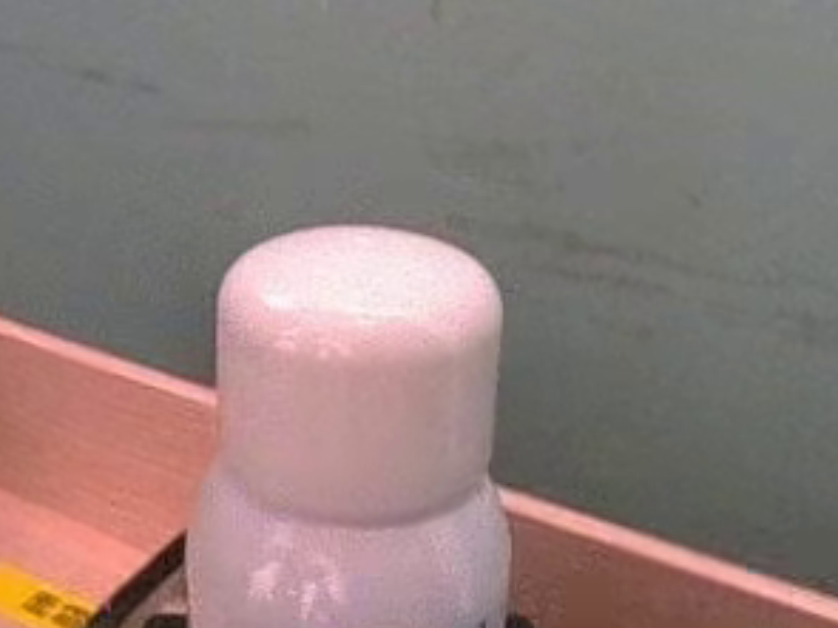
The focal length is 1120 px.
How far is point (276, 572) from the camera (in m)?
0.124
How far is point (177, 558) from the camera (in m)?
0.217
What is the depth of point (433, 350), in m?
0.116
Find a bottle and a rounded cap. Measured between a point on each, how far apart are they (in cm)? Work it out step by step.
Bottle: at (345, 541), depth: about 12.2 cm
Rounded cap: at (359, 331), depth: about 11.5 cm
Gap in the image plane: about 2.3 cm
Depth gap = 12.2 - 11.5 = 0.7 cm
Total distance = sqrt(gap in the image plane^2 + depth gap^2) = sqrt(2.3^2 + 0.7^2) = 2.4 cm
